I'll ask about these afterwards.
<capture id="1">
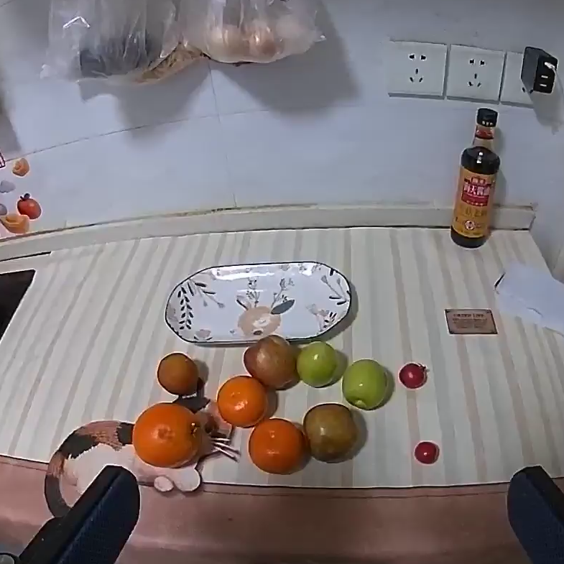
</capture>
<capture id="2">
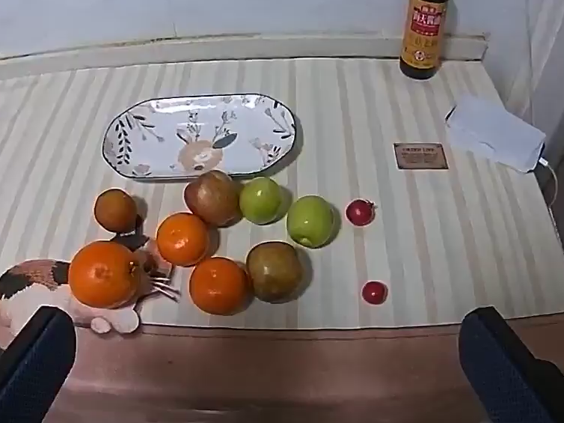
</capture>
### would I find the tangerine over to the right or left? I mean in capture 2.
Left.

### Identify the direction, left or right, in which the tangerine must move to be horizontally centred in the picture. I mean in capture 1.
Right.

